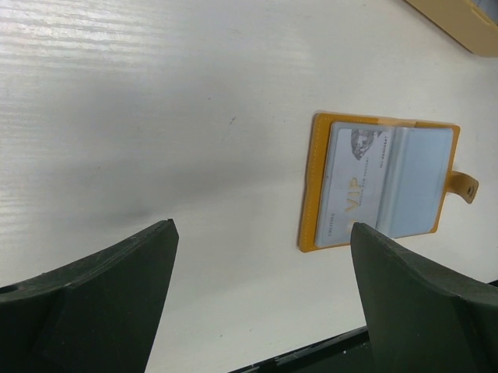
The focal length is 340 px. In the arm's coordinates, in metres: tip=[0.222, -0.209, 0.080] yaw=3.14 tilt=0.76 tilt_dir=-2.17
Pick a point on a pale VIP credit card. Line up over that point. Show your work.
Pale VIP credit card: pixel (361, 141)
Where the gripper would land: (213, 187)
Error right in the picture ≈ 0.110 m
Error up in the picture ≈ 0.022 m
Picture right, in the arm's axes = (cos(yaw), sin(yaw)) = (cos(3.14), sin(3.14)) = (-1.000, 0.002)
Picture up, in the arm's axes = (-sin(yaw), cos(yaw)) = (-0.002, -1.000)
Move = error right × picture right + error up × picture up = 0.110 × (-1.000, 0.002) + 0.022 × (-0.002, -1.000) = (-0.110, -0.022) m
Target = tip + move = (0.222, -0.209) + (-0.110, -0.022) = (0.112, -0.231) m
Length of the move = √((-0.110)² + (-0.022)²) = 0.112 m
Lined up before the move (within 0.02 m)? 0.112 ≥ 0.02, so no
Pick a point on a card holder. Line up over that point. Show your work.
Card holder: pixel (381, 176)
Where the gripper would land: (213, 187)
Error right in the picture ≈ 0.134 m
Error up in the picture ≈ -0.007 m, after correcting for the viewing angle (in raw pixels, the point is above the landing spot)
Picture right, in the arm's axes = (cos(yaw), sin(yaw)) = (cos(3.14), sin(3.14)) = (-1.000, 0.002)
Picture up, in the arm's axes = (-sin(yaw), cos(yaw)) = (-0.002, -1.000)
Move = error right × picture right + error up × picture up = 0.134 × (-1.000, 0.002) + (-0.007) × (-0.002, -1.000) = (-0.134, 0.007) m
Target = tip + move = (0.222, -0.209) + (-0.134, 0.007) = (0.088, -0.202) m
Length of the move = √((-0.134)² + 0.007²) = 0.134 m
Lined up before the move (within 0.02 m)? 0.134 ≥ 0.02, so no
